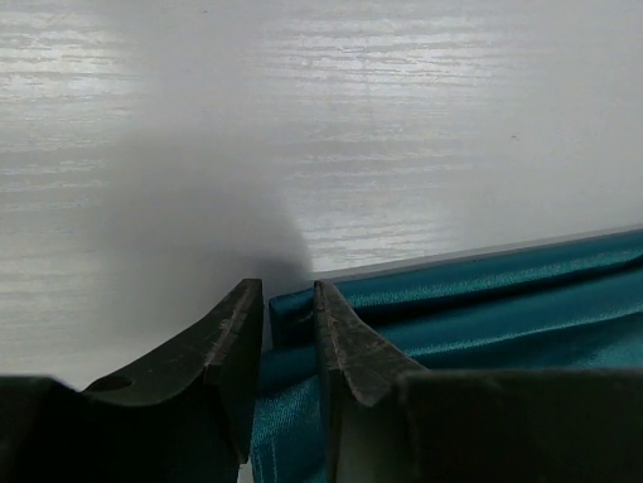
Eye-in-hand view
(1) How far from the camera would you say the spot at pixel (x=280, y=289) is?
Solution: About 6.3 inches
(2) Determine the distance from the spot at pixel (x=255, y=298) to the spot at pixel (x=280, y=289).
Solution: About 1.1 inches
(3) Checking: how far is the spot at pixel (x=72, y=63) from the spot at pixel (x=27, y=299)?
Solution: About 2.7 inches
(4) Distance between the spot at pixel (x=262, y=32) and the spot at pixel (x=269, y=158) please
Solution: About 1.3 inches
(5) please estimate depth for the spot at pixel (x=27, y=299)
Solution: About 5.4 inches
